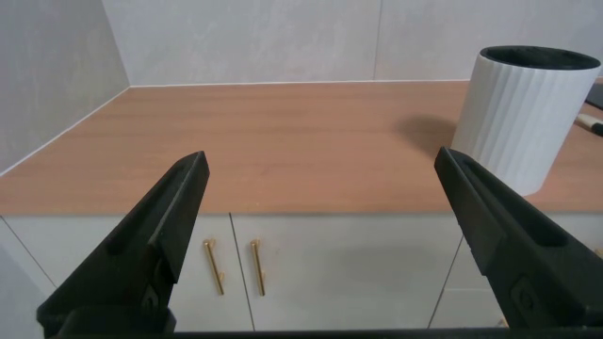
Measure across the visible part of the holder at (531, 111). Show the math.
True span ≈ 14.8 cm
Endpoints: (470, 81), (569, 131)
Span in the image = √((569 - 470)² + (131 - 81)²) = 111 px
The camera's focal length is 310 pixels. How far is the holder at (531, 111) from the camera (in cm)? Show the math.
Depth = focal length × true span / span in the image = 310 × 14.8 / 111 = 41.3 cm
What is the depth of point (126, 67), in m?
0.919
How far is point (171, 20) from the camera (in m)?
0.844
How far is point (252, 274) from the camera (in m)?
0.587
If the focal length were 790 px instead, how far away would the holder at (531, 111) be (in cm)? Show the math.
Depth = focal length × true span / span in the image = 790 × 14.8 / 111 = 105.3 cm
